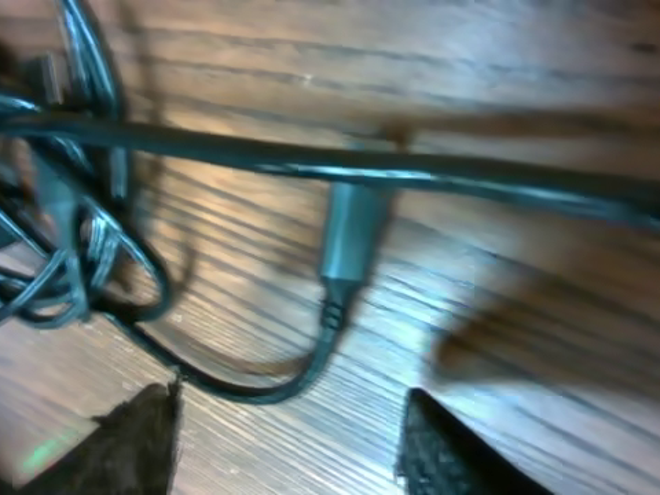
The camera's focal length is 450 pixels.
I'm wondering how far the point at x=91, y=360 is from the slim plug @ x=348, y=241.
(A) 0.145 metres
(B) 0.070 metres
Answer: A
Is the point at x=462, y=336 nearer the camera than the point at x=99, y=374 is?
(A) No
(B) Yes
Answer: B
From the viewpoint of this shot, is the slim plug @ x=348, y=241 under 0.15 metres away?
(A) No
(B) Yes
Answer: B
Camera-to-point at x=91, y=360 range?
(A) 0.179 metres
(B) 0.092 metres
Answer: A
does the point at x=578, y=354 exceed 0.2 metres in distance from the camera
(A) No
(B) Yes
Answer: A
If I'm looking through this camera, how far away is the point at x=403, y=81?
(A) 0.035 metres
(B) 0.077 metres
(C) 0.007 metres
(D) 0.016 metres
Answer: B
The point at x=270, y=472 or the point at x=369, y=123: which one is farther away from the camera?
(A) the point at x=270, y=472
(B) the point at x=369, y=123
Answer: A
